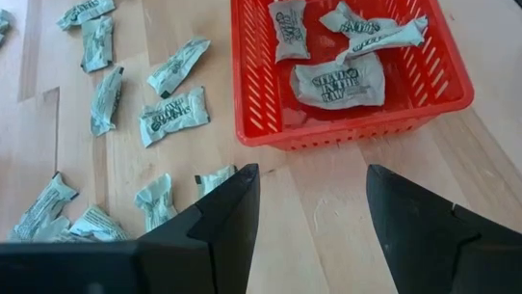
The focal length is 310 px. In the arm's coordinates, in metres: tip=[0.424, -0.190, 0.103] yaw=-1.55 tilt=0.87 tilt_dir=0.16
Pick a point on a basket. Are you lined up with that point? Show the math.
Basket: at (350, 43)
Going straight down, the gripper lands at: (328, 226)
Gap right in the picture ≈ 0.023 m
Gap up in the picture ≈ 0.112 m
Picture right, in the arm's axes = (cos(yaw), sin(yaw)) = (cos(-1.55), sin(-1.55)) = (0.021, -1.000)
Picture up, in the arm's axes = (-sin(yaw), cos(yaw)) = (1.000, 0.021)
Move = gap right × picture right + gap up × picture up = 0.023 × (0.021, -1.000) + 0.112 × (1.000, 0.021) = (0.112, -0.021) m
Goal = tip + move = (0.424, -0.190) + (0.112, -0.021) = (0.536, -0.211) m
Distance to move = √(0.112² + (-0.021)²) = 0.114 m
Lined up (within 0.02 m)? 0.114 ≥ 0.02, so no
